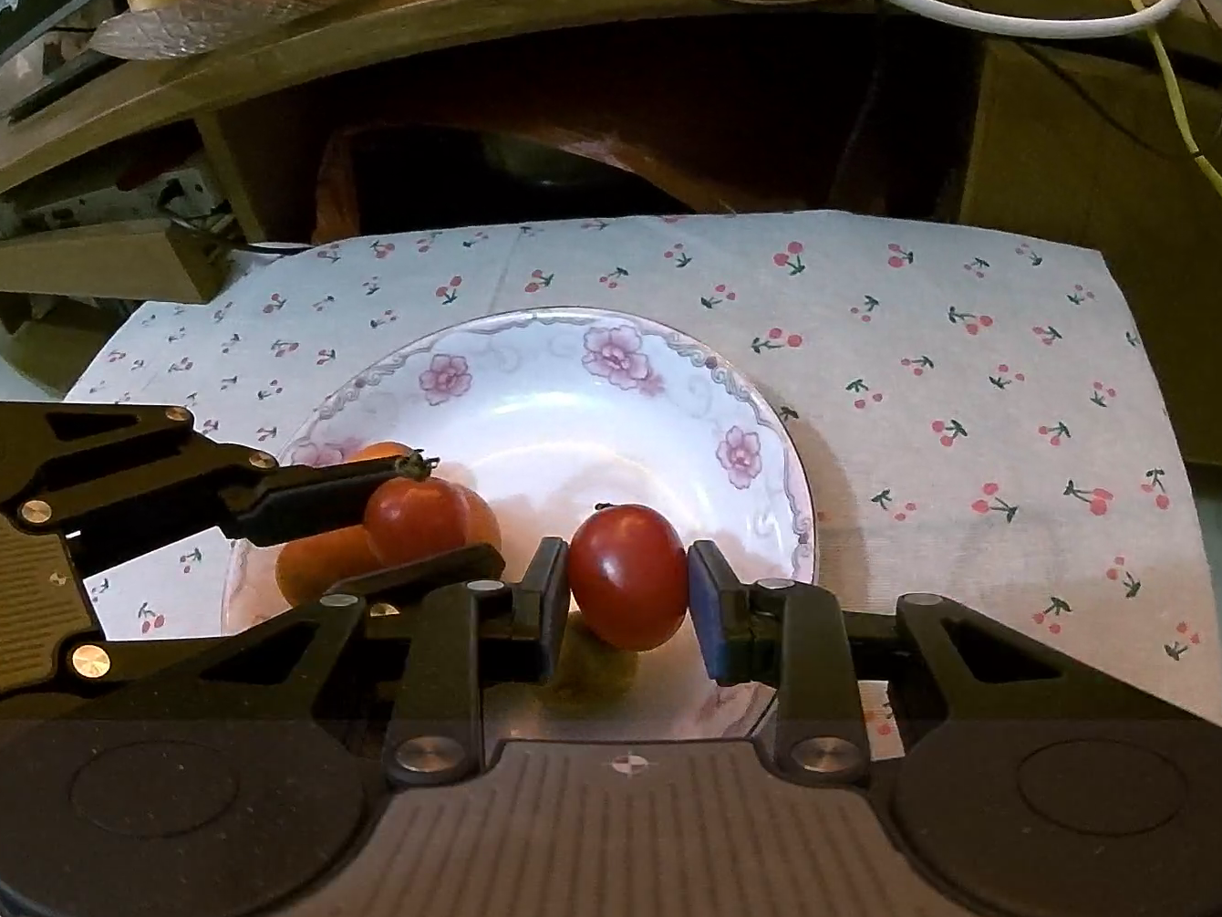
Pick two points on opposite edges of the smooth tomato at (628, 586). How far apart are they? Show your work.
Physical size: about 3.1 cm
Opposite edges: (623, 506), (632, 650)
Size in pixels = sqrt((632 - 623)^2 + (650 - 506)^2) = 144 px
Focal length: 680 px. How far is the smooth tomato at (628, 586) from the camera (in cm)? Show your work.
Depth = focal length * physical size / size in pixels = 680 * 3.1 / 144 = 14.6 cm
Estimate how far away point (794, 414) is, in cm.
22.8
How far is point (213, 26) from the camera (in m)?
0.238
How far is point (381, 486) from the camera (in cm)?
16.9
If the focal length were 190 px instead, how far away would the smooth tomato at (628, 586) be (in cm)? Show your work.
Depth = focal length * physical size / size in pixels = 190 * 3.1 / 144 = 4.1 cm
